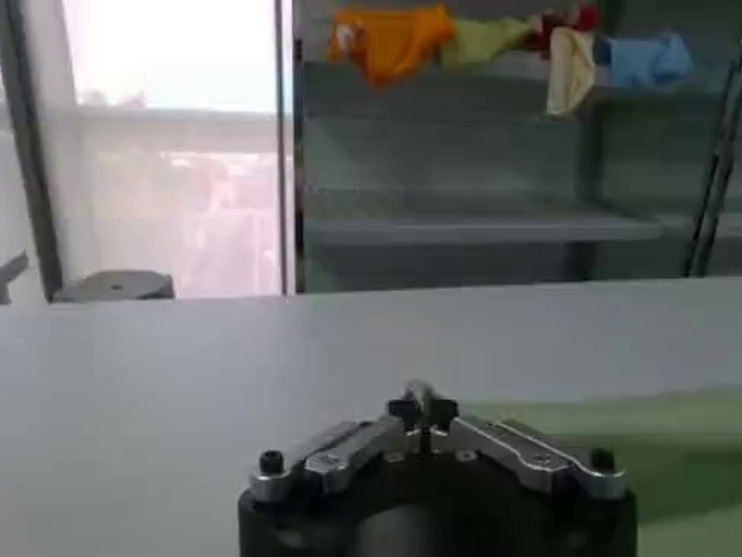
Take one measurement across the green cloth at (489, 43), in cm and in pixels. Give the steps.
Actual size ≈ 14.4 cm
Opposite edges: (444, 43), (517, 43)
Size in pixels = 517 − 444 = 73 px
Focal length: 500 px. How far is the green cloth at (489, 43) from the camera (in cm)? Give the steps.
Distance from the camera = focal length × actual size ÷ size in pixels = 500 × 14.4 ÷ 73 = 98.6 cm
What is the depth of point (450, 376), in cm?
38.5
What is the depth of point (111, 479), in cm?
26.4
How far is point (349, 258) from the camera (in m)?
1.450
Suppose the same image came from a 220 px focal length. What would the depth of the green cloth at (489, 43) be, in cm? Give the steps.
Distance from the camera = focal length × actual size ÷ size in pixels = 220 × 14.4 ÷ 73 = 43.4 cm
